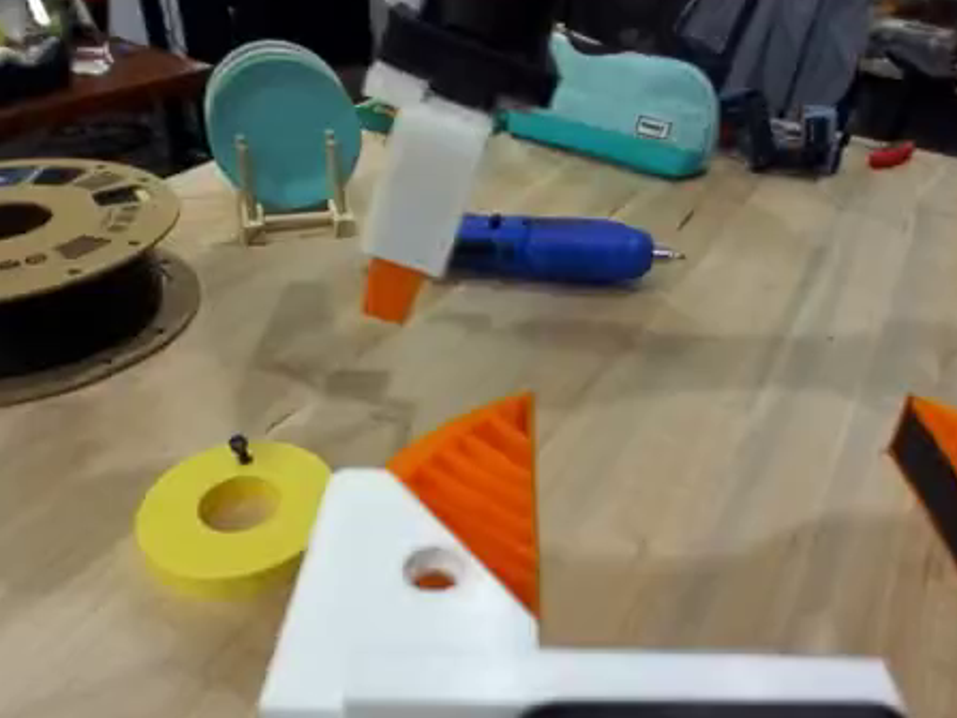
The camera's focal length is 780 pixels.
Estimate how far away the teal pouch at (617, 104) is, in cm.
73.1
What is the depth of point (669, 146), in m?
0.744
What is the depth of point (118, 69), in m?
1.274
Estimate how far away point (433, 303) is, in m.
0.547
